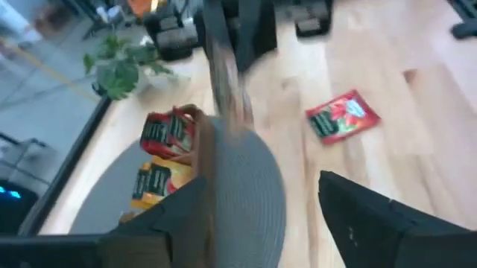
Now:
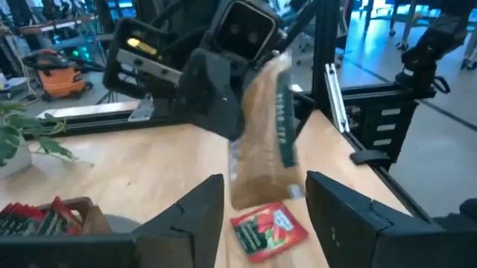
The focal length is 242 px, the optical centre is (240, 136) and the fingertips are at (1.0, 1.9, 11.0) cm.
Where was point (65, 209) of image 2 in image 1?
[181, 114]
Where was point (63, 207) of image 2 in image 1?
[180, 112]
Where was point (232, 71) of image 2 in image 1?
out of view
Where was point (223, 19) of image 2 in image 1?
out of view
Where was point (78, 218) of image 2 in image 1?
[191, 119]
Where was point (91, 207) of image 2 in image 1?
[197, 110]
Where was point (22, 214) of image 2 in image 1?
[158, 118]
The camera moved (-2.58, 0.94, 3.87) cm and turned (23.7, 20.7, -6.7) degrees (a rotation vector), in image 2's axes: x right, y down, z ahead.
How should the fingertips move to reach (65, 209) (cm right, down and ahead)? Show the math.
Match in image 1: (181, 114)
Lens distortion: small
With the camera's turn undone = (181, 114) rotated by (-23.7, -20.7, 6.7) degrees = (65, 209)
Parallax in x = 65 − 65 = 0 px, too small to triangulate
Depth ≈ 26.3 cm
Right of the camera ≈ -19.2 cm
Down from the camera ≈ 8.1 cm
From the fingertips = (right, down, depth) − fingertips = (-19.2, 8.1, 26.3) − (1.0, 1.9, 11.0) = (-20.2, 6.2, 15.3) cm
Between the fingers? no
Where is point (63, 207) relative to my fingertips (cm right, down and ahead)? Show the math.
Match in image 1: (180, 112)
Lens distortion: small
With the camera's turn undone = (180, 112) rotated by (-23.7, -20.7, 6.7) degrees = (64, 206)
Parallax in x = 64 − 63 = 1 px, too small to triangulate
Depth ≈ 26.2 cm
Right of the camera ≈ -19.4 cm
Down from the camera ≈ 7.8 cm
From the fingertips = (right, down, depth) − fingertips = (-19.4, 7.8, 26.2) − (1.0, 1.9, 11.0) = (-20.4, 5.9, 15.2) cm
Between the fingers? no
